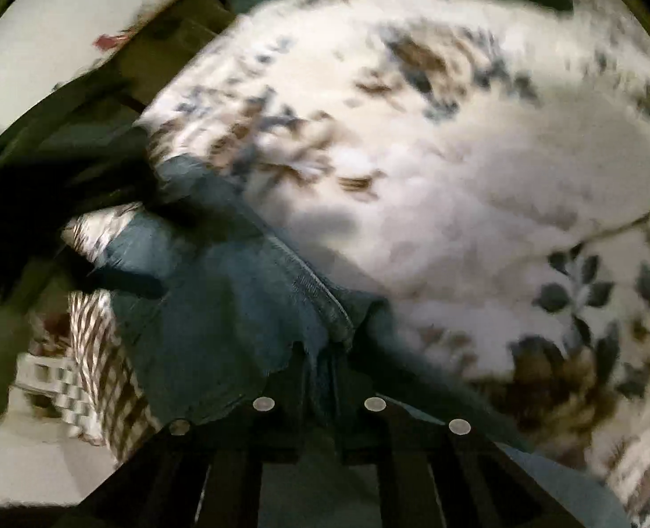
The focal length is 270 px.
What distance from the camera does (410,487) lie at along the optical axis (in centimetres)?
4.4

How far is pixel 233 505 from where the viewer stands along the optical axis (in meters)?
0.04

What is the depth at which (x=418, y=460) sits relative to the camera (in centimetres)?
5.4

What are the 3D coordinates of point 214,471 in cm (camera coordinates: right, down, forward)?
(-2.6, 4.9, 4.7)

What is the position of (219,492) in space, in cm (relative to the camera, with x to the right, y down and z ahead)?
(-2.3, 4.9, 4.1)

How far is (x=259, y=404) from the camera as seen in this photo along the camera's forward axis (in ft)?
0.26

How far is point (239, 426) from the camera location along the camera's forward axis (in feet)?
0.22

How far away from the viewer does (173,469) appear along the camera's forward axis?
0.147ft

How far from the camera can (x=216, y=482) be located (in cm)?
4.3

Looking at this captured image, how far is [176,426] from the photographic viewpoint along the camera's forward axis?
2.42 inches

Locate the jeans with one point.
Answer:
(240,316)

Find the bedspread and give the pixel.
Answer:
[476,191]
